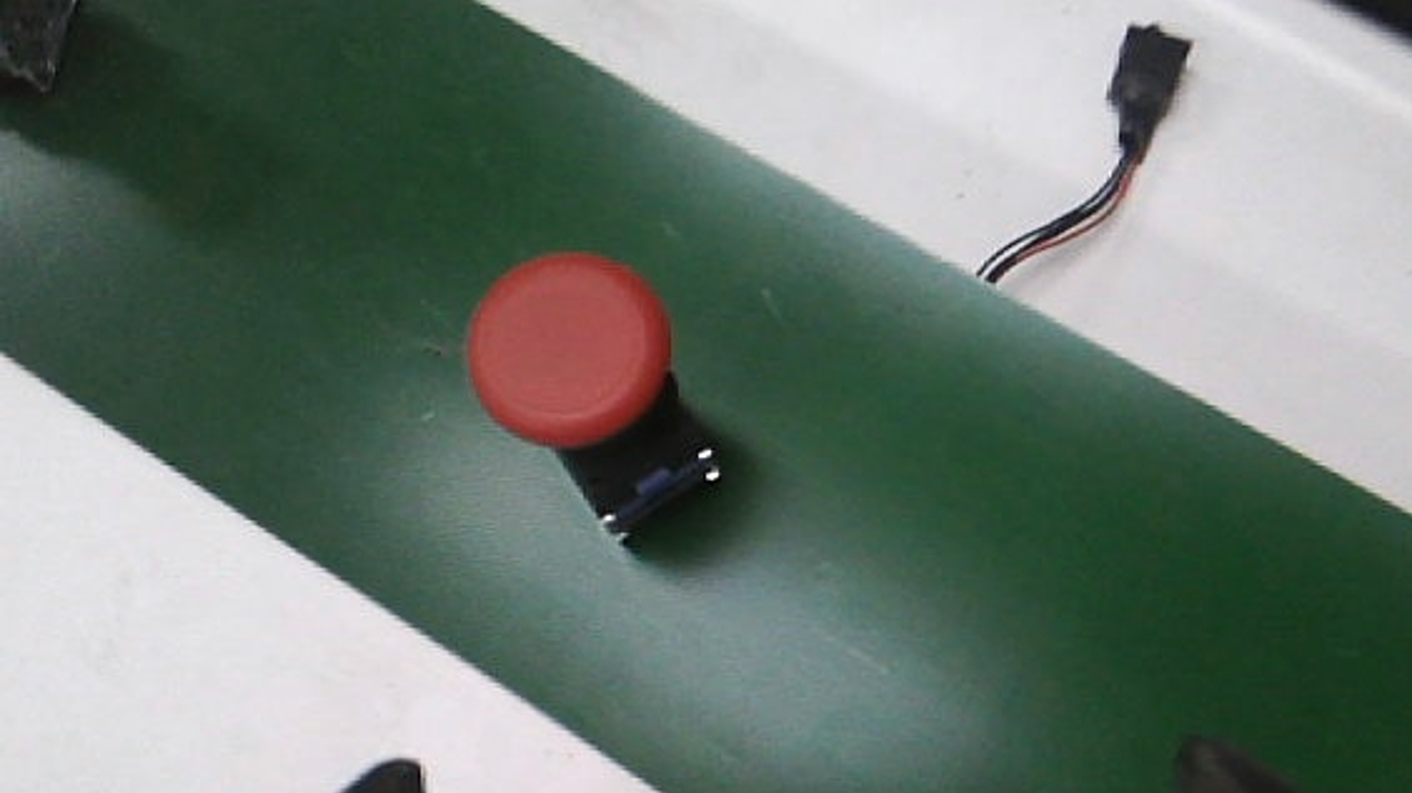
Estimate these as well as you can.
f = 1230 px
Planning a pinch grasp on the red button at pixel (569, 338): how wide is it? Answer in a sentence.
The span of the red button at pixel (569, 338) from edge to edge is 0.034 metres.

